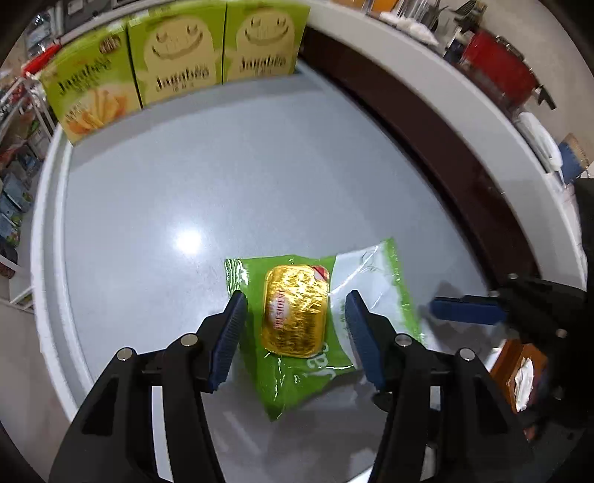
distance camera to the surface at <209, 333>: 7.8 cm
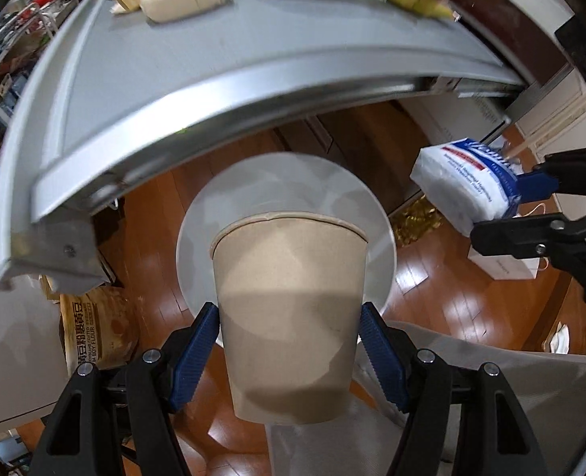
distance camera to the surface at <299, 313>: 8.6 cm
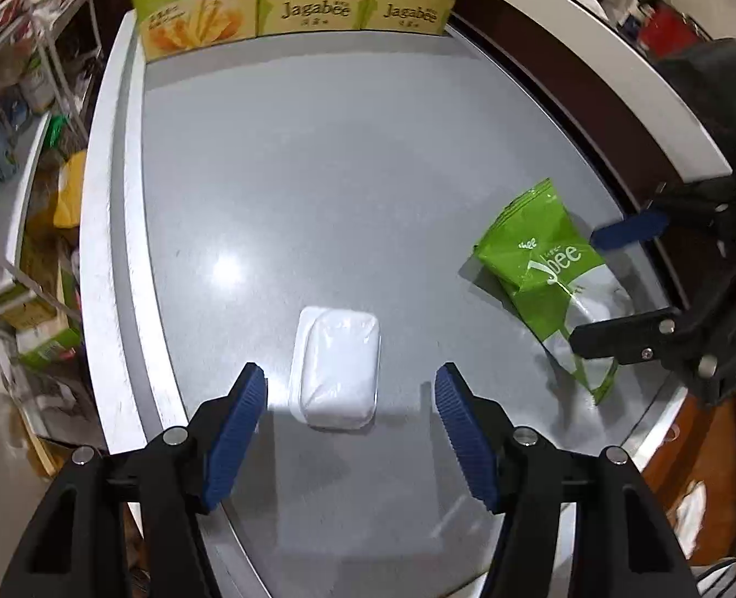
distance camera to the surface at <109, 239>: 11.0 cm
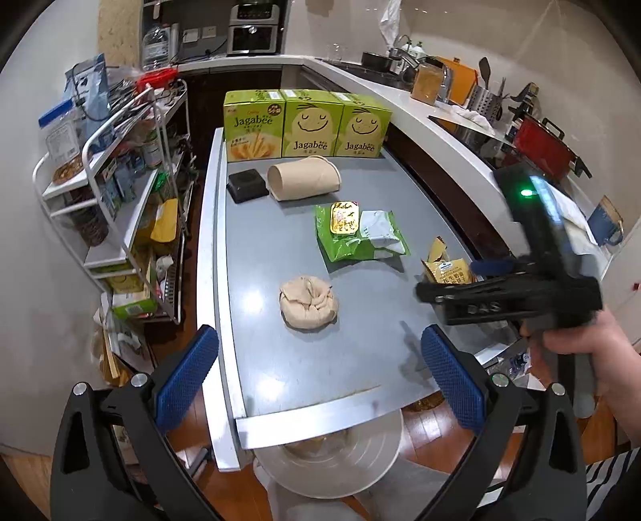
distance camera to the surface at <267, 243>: 29.2 cm
